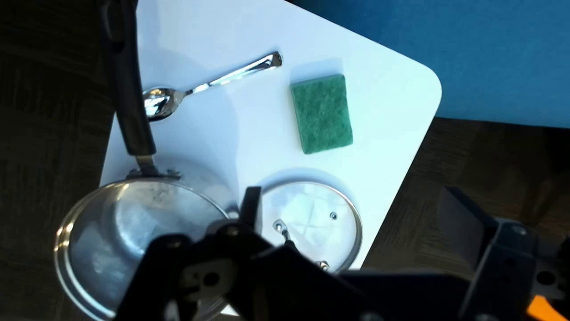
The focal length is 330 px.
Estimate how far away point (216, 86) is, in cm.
36.2
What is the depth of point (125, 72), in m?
0.221
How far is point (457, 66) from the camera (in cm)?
55.9
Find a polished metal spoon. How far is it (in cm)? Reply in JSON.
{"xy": [222, 79], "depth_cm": 35.8}
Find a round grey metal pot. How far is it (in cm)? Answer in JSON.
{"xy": [129, 231], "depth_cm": 37.5}
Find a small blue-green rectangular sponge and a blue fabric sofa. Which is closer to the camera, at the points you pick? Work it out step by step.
Small blue-green rectangular sponge: at (323, 113), depth ~ 38.4 cm
Blue fabric sofa: at (502, 58), depth ~ 56.3 cm
Depths: 38.4 < 56.3
Closer: small blue-green rectangular sponge
